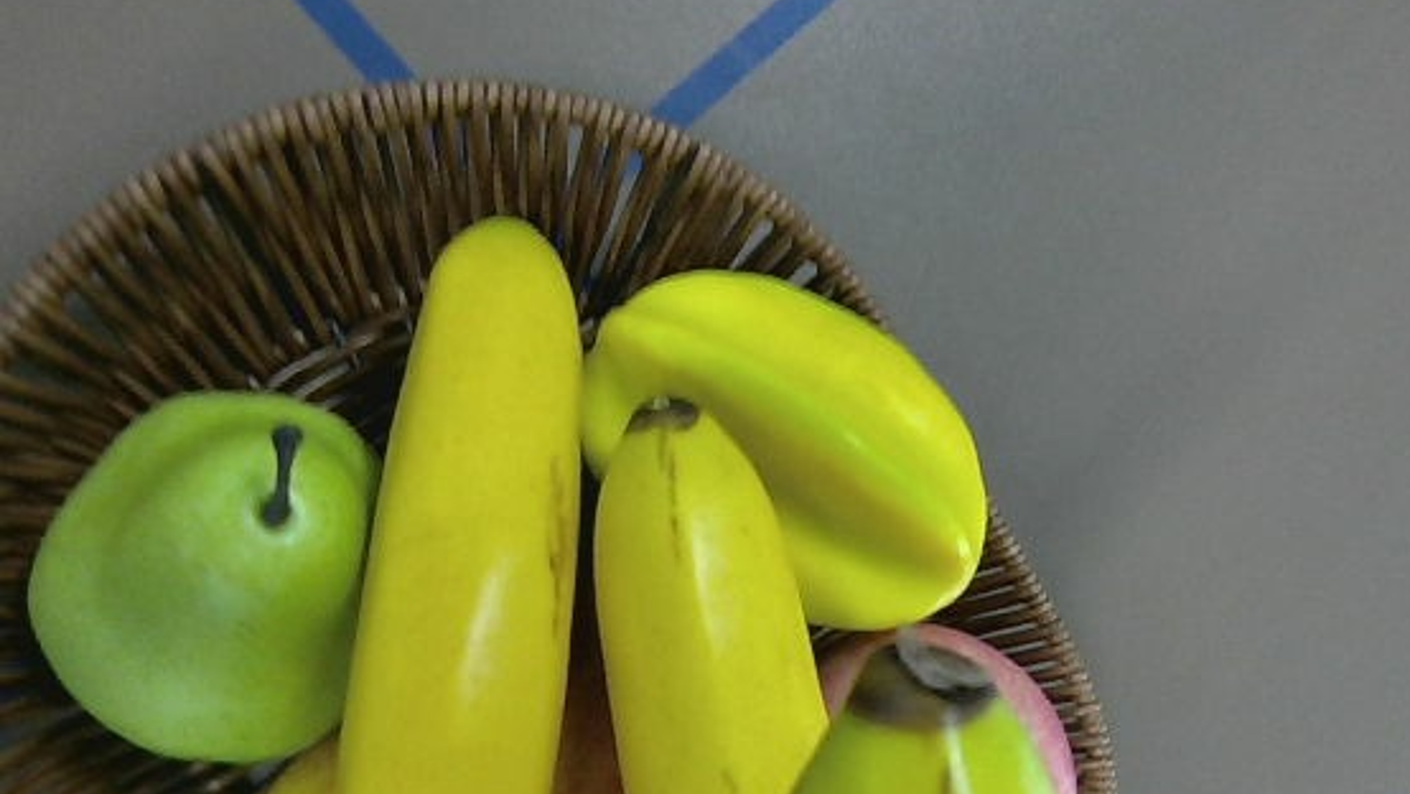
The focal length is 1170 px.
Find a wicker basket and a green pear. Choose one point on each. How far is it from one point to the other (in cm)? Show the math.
Wicker basket: at (263, 260), depth ≈ 26.7 cm
Green pear: at (194, 584), depth ≈ 21.6 cm
Offset across the image ≈ 7.1 cm
Depth offset = 26.7 − 21.6 = 5.1 cm
Distance = √(offset across the image² + depth offset²) = √(7.1² + 5.1²) = 8.7 cm
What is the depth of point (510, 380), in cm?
23.1
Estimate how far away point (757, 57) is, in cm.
34.1
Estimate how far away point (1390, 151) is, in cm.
41.9
